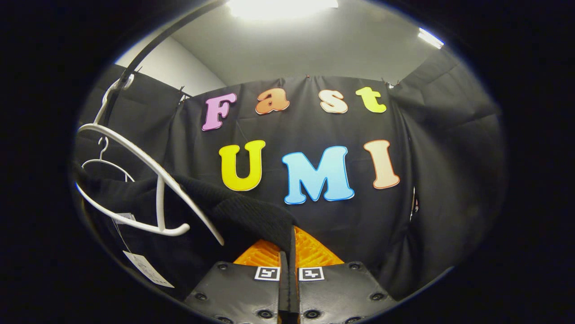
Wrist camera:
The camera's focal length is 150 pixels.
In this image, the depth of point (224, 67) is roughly 183.5 cm.
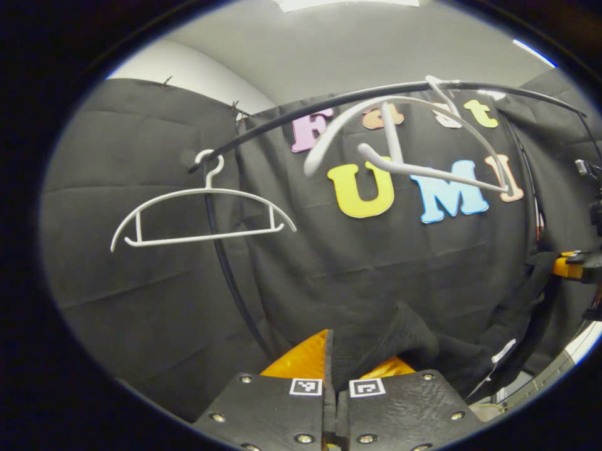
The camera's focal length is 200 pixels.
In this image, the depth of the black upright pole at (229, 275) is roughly 43.8 cm.
